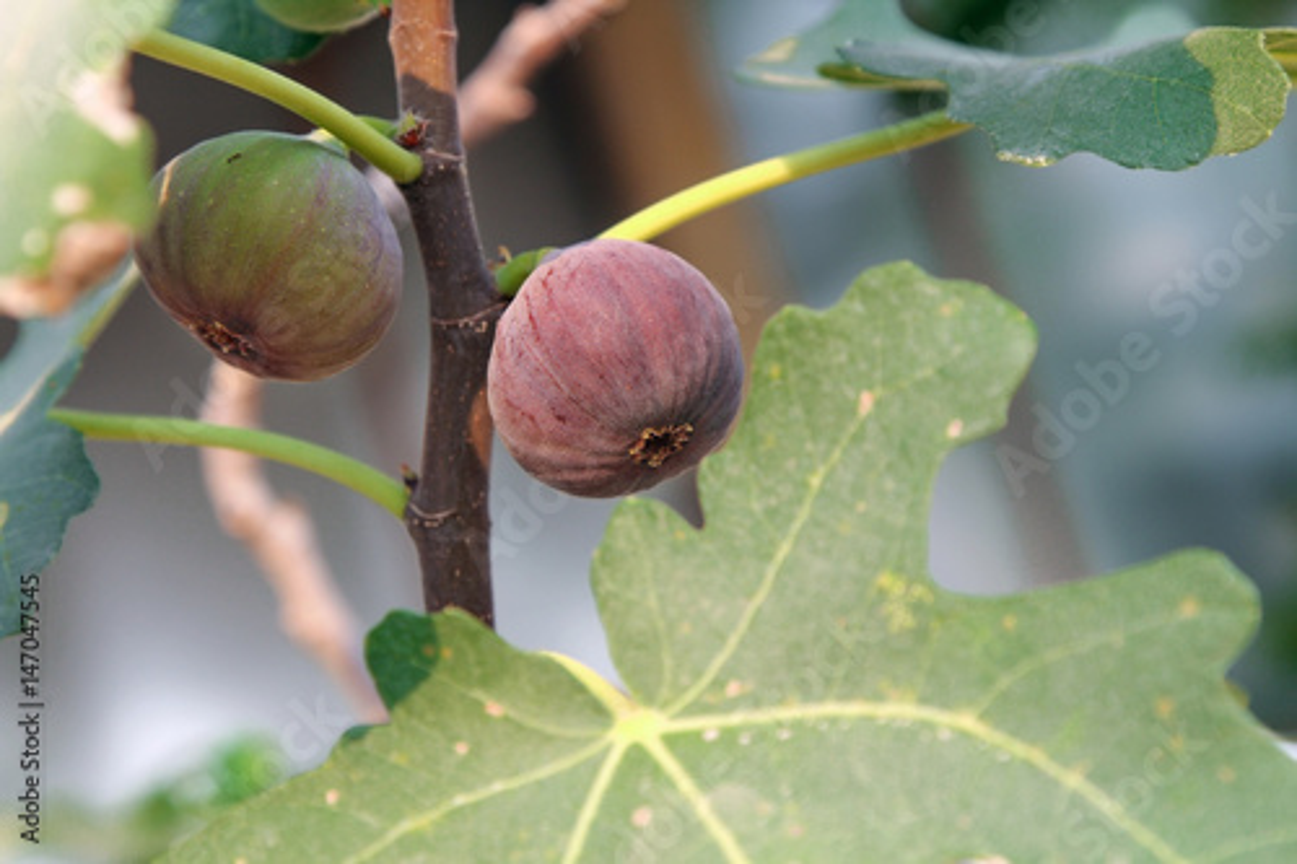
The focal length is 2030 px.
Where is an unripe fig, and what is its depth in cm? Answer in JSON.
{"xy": [273, 255], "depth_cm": 34.4}
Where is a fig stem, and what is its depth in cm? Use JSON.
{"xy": [784, 172], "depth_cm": 37.8}
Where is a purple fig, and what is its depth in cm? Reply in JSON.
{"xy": [613, 369], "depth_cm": 33.1}
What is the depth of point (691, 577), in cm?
30.3
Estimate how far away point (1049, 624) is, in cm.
28.8
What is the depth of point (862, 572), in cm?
29.7
